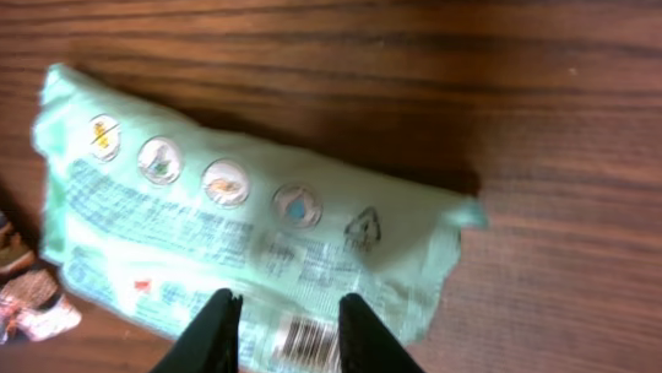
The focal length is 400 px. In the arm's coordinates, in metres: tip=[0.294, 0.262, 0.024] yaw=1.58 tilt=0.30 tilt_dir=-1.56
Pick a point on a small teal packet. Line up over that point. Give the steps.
Small teal packet: at (194, 210)
Going straight down, the gripper lands at: (314, 278)
Gap right in the image ≈ -0.036 m
Gap up in the image ≈ 0.013 m
Image right, in the arm's axes = (cos(yaw), sin(yaw)) = (cos(1.58), sin(1.58)) = (-0.009, 1.000)
Image up, in the arm's axes = (-sin(yaw), cos(yaw)) = (-1.000, -0.009)
Move = gap right × image right + gap up × image up = -0.036 × (-0.009, 1.000) + 0.013 × (-1.000, -0.009) = (-0.013, -0.036) m
New position = tip + move = (0.294, 0.262) + (-0.013, -0.036) = (0.281, 0.226) m
Length of the move = √((-0.013)² + (-0.036)²) = 0.038 m
Lined up before the move (within 0.02 m)? 0.038 ≥ 0.02, so no
